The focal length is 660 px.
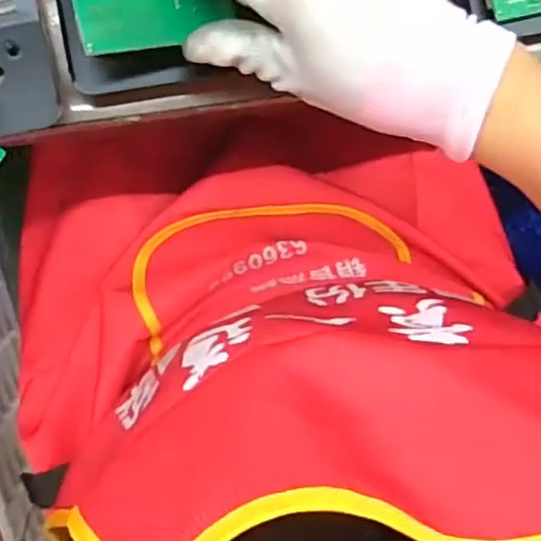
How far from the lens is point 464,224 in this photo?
0.569m

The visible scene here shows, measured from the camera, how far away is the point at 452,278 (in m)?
0.496

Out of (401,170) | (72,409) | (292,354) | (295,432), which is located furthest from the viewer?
(401,170)

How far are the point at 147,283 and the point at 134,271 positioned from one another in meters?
0.014

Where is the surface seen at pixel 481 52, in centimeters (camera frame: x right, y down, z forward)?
(8.7, -9.1, 26.6)

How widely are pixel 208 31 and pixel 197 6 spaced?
0.021m

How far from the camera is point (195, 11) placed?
297 mm

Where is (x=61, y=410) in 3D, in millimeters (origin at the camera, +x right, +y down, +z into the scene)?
(-145, 95, 466)

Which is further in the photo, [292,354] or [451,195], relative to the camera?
[451,195]

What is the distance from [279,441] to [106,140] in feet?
1.022

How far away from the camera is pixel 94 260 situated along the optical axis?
47.0 centimetres

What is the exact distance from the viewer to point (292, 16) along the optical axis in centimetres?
25.3

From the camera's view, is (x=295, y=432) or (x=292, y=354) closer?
(x=295, y=432)

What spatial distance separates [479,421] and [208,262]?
0.853 ft

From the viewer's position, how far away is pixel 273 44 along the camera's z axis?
0.279 m

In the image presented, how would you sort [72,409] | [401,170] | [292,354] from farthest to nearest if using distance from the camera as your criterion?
[401,170], [72,409], [292,354]

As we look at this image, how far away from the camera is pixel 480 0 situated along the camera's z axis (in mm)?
343

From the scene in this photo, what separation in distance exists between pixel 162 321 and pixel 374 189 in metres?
0.195

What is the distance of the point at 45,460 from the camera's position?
465 millimetres

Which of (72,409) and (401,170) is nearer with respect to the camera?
(72,409)

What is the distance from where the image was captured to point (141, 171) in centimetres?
48.9

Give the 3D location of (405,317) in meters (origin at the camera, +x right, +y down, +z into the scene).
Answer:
(0.069, 0.023, 0.344)
